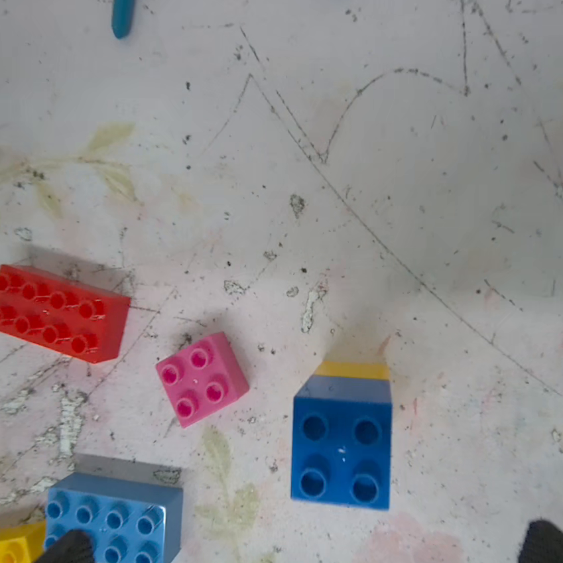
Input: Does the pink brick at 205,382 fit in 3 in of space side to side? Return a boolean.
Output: True
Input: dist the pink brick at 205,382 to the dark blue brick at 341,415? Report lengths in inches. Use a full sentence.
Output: The estimated distance from the dark blue brick at 341,415 to the pink brick at 205,382 is 3.5 in.
